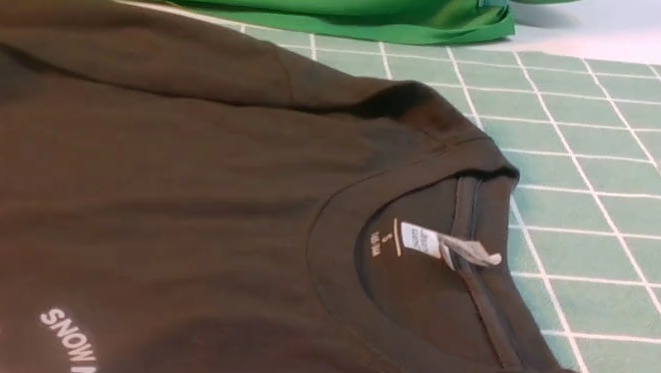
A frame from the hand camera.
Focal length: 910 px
- Check whether the distance from the camera to the spot at x=615, y=245 exceeds 1 m.
(A) Yes (B) No
- B
- For this image, determine the depth of the spot at x=468, y=296.
(A) 0.800 m (B) 1.634 m (C) 3.338 m (D) 0.392 m
- D
- What's the depth of the spot at x=442, y=266 in this frame?
(A) 1.147 m (B) 1.924 m (C) 0.408 m (D) 0.684 m
- C
- Give the depth of the spot at x=127, y=354 relative to the camera.
(A) 0.172 m (B) 0.673 m (C) 0.341 m
- C
- What distance separates the spot at x=127, y=354 from the spot at x=493, y=82?
(A) 0.201 m (B) 0.122 m (C) 0.331 m
- C
